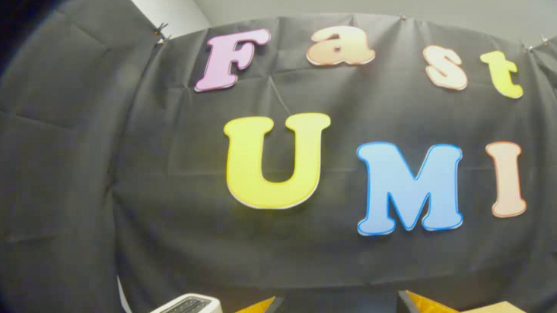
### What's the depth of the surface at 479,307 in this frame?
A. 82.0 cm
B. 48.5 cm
B

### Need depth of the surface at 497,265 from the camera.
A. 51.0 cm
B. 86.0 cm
A

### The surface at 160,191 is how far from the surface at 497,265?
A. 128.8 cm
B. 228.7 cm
A

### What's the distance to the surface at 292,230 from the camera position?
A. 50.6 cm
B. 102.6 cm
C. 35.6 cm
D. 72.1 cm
D

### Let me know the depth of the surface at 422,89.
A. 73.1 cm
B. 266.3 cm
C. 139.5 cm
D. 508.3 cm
A

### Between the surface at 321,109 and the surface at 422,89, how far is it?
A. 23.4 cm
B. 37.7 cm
B

